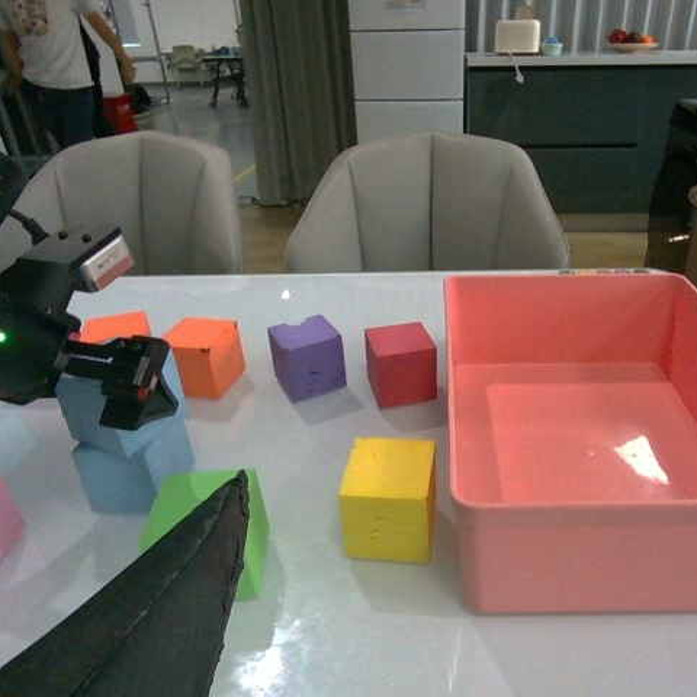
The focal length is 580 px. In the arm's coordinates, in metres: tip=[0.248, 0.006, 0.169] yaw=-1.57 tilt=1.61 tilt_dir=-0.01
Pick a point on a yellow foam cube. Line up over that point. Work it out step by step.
Yellow foam cube: at (389, 479)
Where the gripper would land: below the picture
Error right in the picture ≈ -0.033 m
Error up in the picture ≈ 0.229 m
Picture right, in the arm's axes = (cos(yaw), sin(yaw)) = (cos(-1.57), sin(-1.57)) = (0.001, -1.000)
Picture up, in the arm's axes = (-sin(yaw), cos(yaw)) = (1.000, 0.001)
Move = error right * picture right + error up * picture up = -0.033 * (0.001, -1.000) + 0.229 * (1.000, 0.001) = (0.229, 0.033) m
Goal = tip + move = (0.248, 0.006) + (0.229, 0.033) = (0.477, 0.039) m
Length of the move = sqrt(0.229^2 + 0.033^2) = 0.231 m
Already lined up (within 0.02 m)? 0.231 >= 0.02, so no
